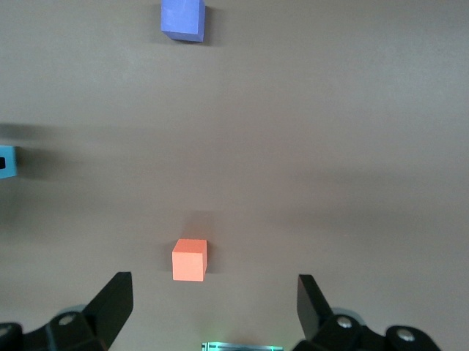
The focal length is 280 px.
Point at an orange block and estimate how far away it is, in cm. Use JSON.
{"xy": [189, 259], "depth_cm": 55.5}
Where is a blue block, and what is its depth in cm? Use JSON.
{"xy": [6, 161], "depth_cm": 55.5}
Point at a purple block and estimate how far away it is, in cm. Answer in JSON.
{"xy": [182, 19], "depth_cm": 43.9}
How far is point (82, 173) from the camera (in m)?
0.574
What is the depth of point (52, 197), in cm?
58.9
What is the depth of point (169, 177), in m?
0.571
